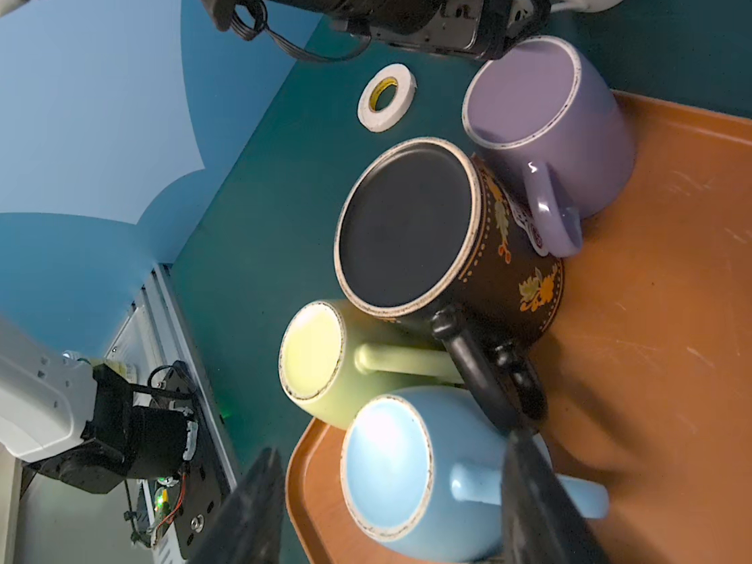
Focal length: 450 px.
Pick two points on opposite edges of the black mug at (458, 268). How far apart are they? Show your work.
Physical span ≈ 14.5 cm
Opposite edges: (357, 181), (539, 337)
Apparent span = sqrt((539 - 357)^2 + (337 - 181)^2) = 240 px
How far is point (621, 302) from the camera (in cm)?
27.2
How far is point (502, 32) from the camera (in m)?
0.231
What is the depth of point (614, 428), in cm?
25.0
